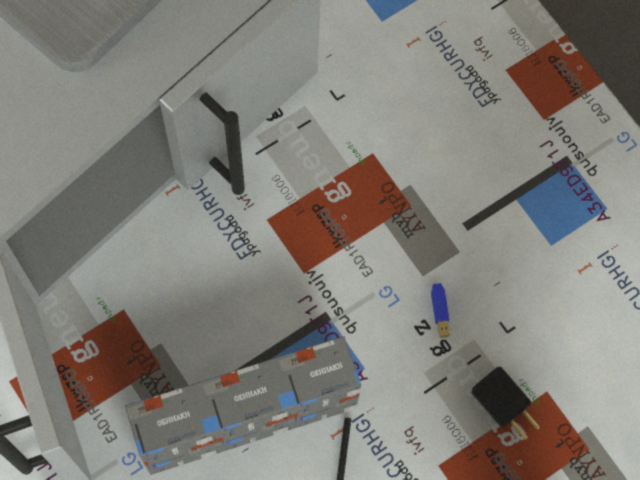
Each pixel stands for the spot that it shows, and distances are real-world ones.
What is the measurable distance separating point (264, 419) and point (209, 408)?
4.2 centimetres

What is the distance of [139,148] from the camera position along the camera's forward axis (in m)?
1.210

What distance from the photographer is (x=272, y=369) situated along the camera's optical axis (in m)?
1.077

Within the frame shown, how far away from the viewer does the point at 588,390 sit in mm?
1166

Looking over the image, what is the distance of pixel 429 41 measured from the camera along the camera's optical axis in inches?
49.55

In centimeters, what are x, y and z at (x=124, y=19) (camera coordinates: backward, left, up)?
(-105.6, 14.1, 15.9)

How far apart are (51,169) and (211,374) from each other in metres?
0.227

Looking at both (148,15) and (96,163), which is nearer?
(148,15)

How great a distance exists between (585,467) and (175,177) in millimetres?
405

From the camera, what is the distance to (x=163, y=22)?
3.525 ft

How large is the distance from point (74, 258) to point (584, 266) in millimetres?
414

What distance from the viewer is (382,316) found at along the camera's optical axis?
3.878 ft

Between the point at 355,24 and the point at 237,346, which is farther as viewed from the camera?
the point at 355,24

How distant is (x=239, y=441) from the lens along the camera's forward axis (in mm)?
1127

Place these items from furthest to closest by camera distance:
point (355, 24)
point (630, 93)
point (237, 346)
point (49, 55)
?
1. point (630, 93)
2. point (355, 24)
3. point (237, 346)
4. point (49, 55)

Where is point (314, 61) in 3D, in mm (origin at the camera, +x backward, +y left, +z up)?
(-1216, 5, 148)

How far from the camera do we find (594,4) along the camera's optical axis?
2.251 meters

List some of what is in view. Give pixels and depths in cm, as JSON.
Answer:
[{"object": "box", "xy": [244, 405], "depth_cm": 106.8}, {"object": "charger", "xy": [502, 399], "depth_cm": 114.2}]
